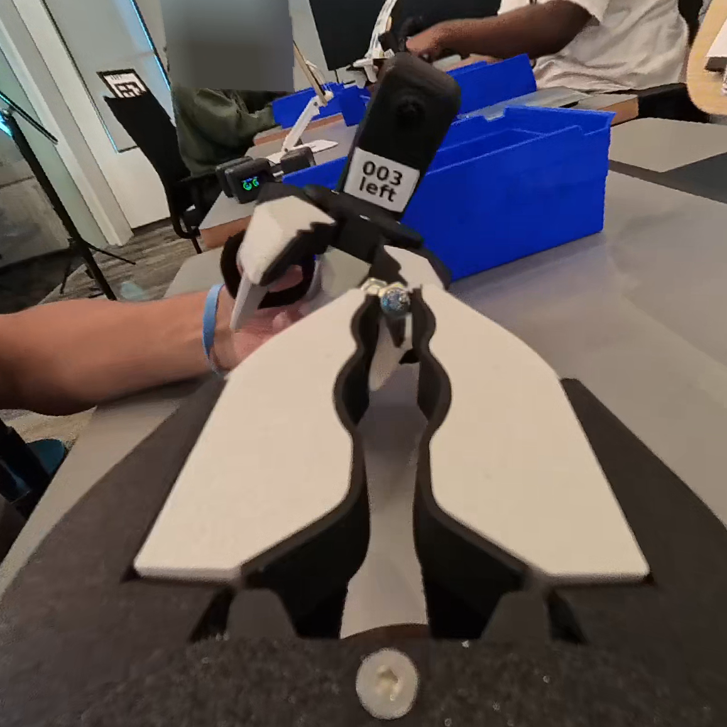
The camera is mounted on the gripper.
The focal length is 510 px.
closest to cam between the silver bolt @ (x=395, y=299) and the grey table @ (x=705, y=382)? Tell me briefly. Answer: The silver bolt is nearer the lens.
How far do you reckon the grey table @ (x=705, y=382) is from the silver bolt @ (x=395, y=299) (m)? Tell me briefly. Answer: roughly 0.216 m
Point (x=690, y=363) closer than 0.4 m to the lens? (Y/N) Answer: Y
Is point (x=377, y=247) farther from the camera than point (x=490, y=482), or is it the other way around? Tell me briefly. Answer: Point (x=377, y=247) lies farther out.
Range to point (x=222, y=133) (m)? Tell me briefly. Answer: 2.005 m from the camera.
For this image, determine the depth of point (x=39, y=354). Answer in m. Tell me briefly. Answer: The camera is 0.403 m from point (x=39, y=354).
How much farther into the scene does point (x=2, y=233) lie than point (x=355, y=163) (m)? Tell me briefly. Answer: About 3.943 m further away.
